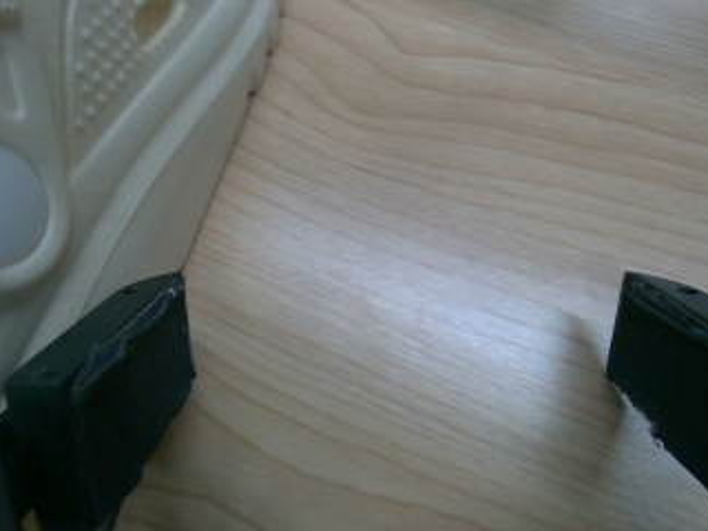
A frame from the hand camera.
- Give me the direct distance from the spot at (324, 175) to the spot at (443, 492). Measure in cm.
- 8 cm.
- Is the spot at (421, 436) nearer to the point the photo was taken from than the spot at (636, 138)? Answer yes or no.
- Yes.
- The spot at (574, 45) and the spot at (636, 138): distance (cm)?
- 3 cm.
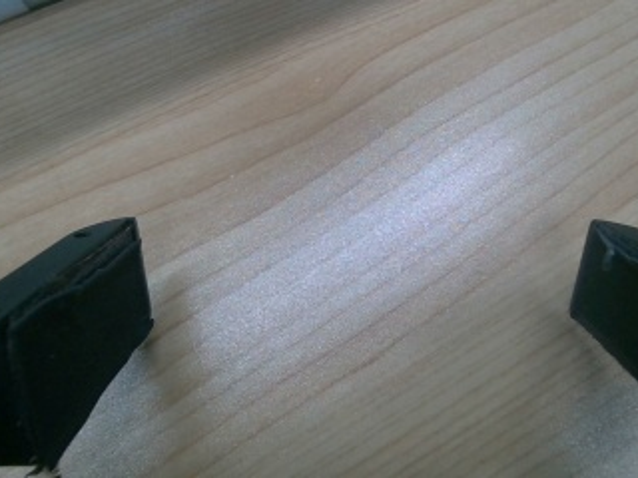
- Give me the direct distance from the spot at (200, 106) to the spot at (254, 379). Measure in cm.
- 8 cm.
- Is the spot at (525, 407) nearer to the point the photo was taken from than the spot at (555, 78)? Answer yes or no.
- Yes.
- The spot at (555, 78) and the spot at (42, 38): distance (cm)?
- 16 cm.
